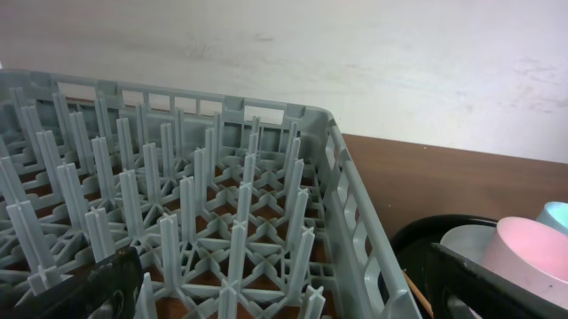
Q1. How far are the fingers' ends from the pink cup?
(a) 42.6 cm (b) 28.8 cm
A1. (b) 28.8 cm

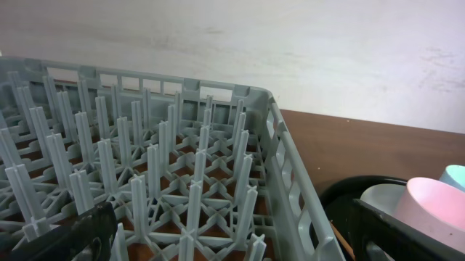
Q2. How far are the fingers' ends from the blue cup at <453, 177>?
(a) 33.7 cm (b) 61.2 cm (c) 111.4 cm
A2. (a) 33.7 cm

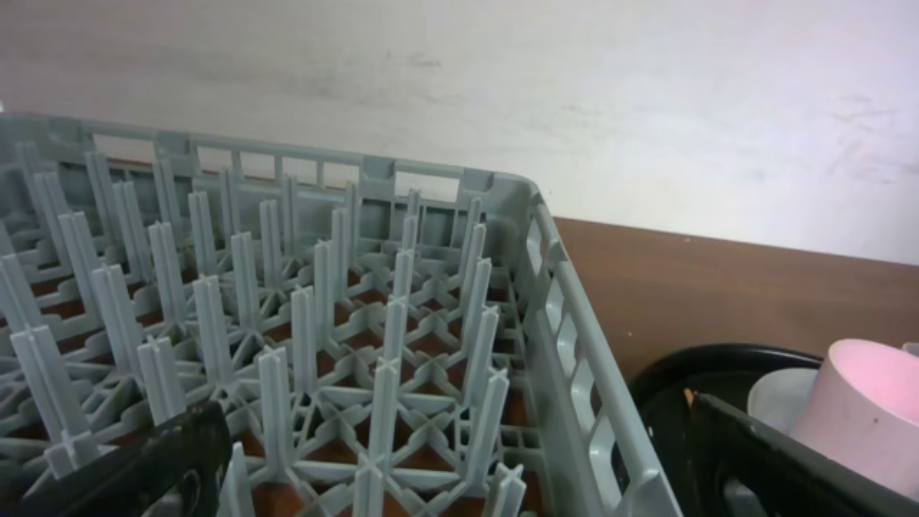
Q3. How far are the fingers' ends from the pink cup?
(a) 83.0 cm (b) 46.9 cm (c) 26.5 cm
A3. (c) 26.5 cm

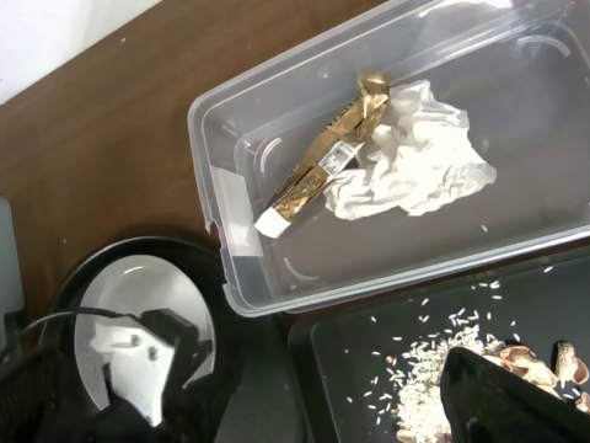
Q4. How far are the fingers' ends from the black rectangular tray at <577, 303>?
(a) 54.8 cm (b) 93.9 cm (c) 18.6 cm (d) 32.0 cm
A4. (d) 32.0 cm

